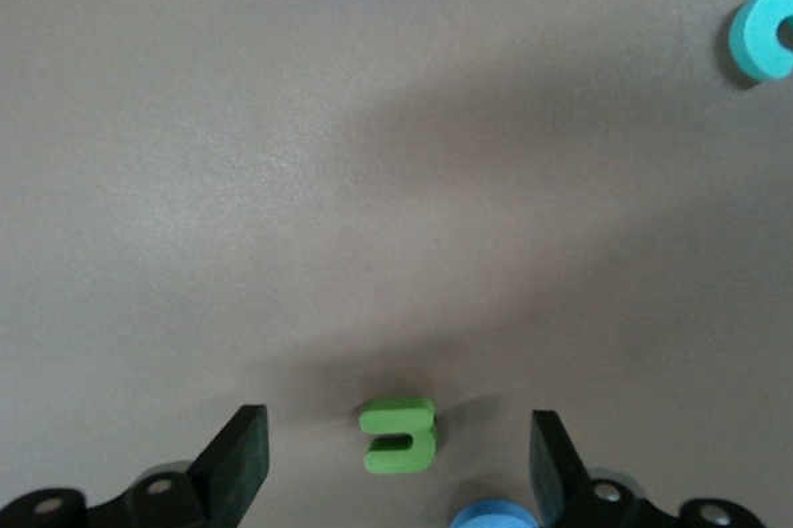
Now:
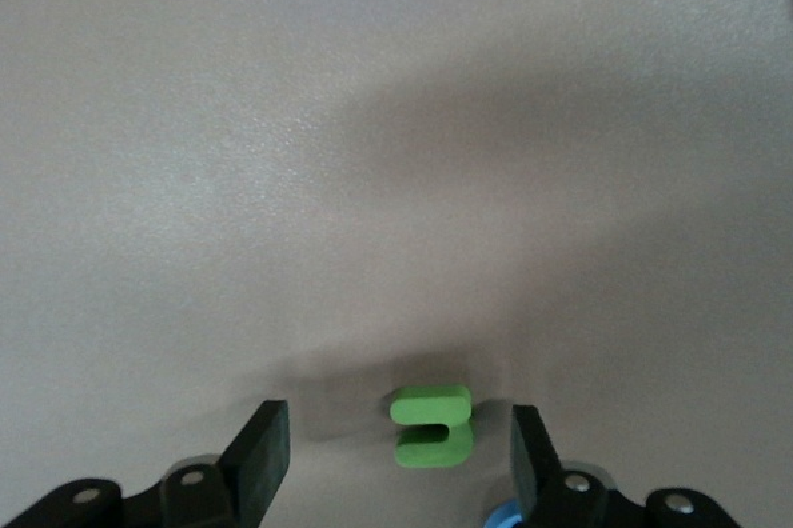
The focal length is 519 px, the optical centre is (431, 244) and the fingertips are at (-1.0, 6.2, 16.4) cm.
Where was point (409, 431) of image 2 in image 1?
[377, 439]
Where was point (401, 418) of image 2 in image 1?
[368, 428]
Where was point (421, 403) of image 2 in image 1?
[387, 414]
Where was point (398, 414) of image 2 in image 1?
[366, 424]
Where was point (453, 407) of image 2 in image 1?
[417, 418]
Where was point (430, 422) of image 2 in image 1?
[395, 431]
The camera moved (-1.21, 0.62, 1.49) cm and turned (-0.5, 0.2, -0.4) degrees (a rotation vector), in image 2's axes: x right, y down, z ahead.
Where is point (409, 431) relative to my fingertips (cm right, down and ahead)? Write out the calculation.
In image 1: (377, 439)
Lens distortion: small
Without the rotation = (377, 439) rotated by (0.5, -0.2, 0.4) degrees = (374, 434)
Parallax in x = 374 - 409 = -35 px
Pixels from centre = 374 - 431 = -57 px
Depth = (focal length × move right - pixels from centre × move ahead) / parallax = (519 × (-1.21) - (-57) × 1.49) / (-35) = (-627.99 - (-84.93)) / (-35) = -543.06 / (-35) = 15.5 cm
Right of the camera = (x - centre x) × depth / focal length = (409 - 431) × 15.5 / 519 = -0.7 cm
Down from the camera = (y - centre y) × depth / focal length = (431 - 244) × 15.5 / 519 = 5.6 cm
From the fingertips = (right, down, depth) - fingertips = (-0.7, 5.6, 15.5) - (-1.0, 6.2, 16.4) = (0.3, -0.6, -0.9) cm
Is that point where the fingertips would close? yes
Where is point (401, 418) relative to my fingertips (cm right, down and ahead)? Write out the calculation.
In image 1: (368, 428)
Lens distortion: small
Without the rotation = (368, 428) rotated by (0.5, -0.2, 0.4) degrees = (365, 423)
Parallax in x = 365 - 401 = -36 px
Pixels from centre = 365 - 431 = -66 px
Depth = (focal length × move right - pixels from centre × move ahead) / parallax = (519 × (-1.21) - (-66) × 1.49) / (-36) = (-627.99 - (-98.34)) / (-36) = -529.65 / (-36) = 14.7 cm
Right of the camera = (x - centre x) × depth / focal length = (401 - 431) × 14.7 / 519 = -0.8 cm
Down from the camera = (y - centre y) × depth / focal length = (418 - 244) × 14.7 / 519 = 4.9 cm
From the fingertips = (right, down, depth) - fingertips = (-0.8, 4.9, 14.7) - (-1.0, 6.2, 16.4) = (0.2, -1.3, -1.7) cm
Is that point where the fingertips would close? maybe
